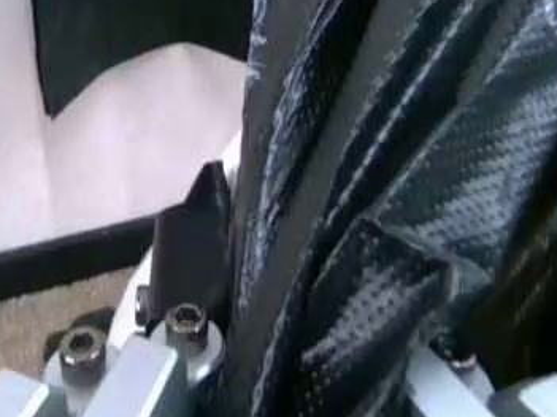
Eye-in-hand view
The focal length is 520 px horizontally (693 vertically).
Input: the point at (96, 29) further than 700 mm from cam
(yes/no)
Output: no
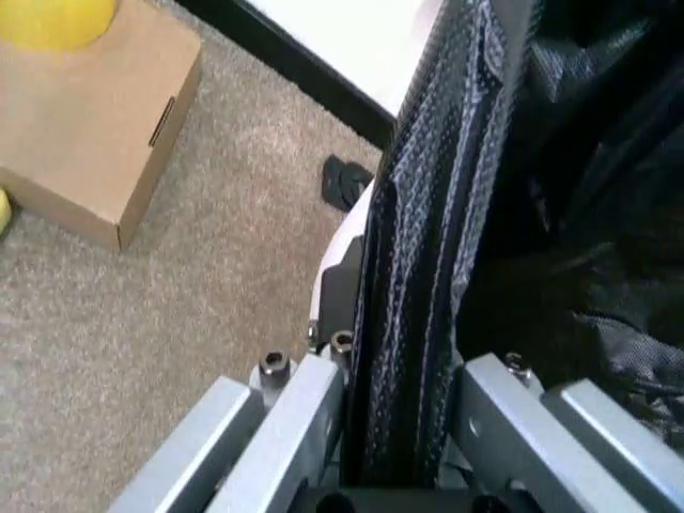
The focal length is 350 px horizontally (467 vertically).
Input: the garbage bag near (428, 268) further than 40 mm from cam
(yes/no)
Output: yes
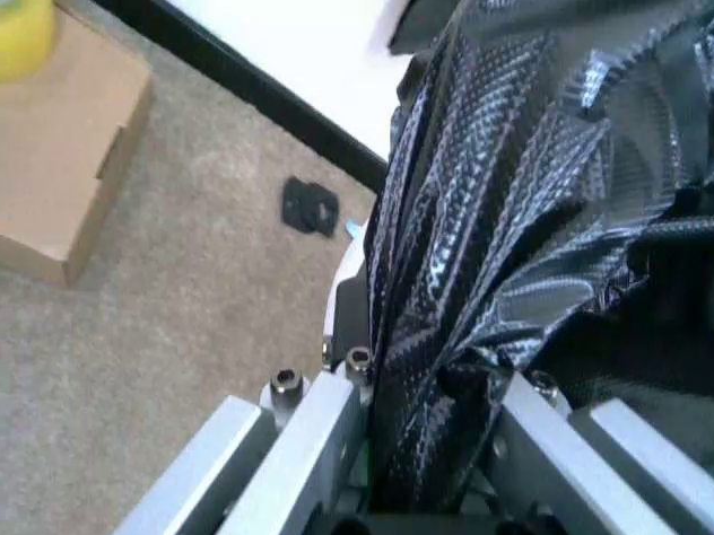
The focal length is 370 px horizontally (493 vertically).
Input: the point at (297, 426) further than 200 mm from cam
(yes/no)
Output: no
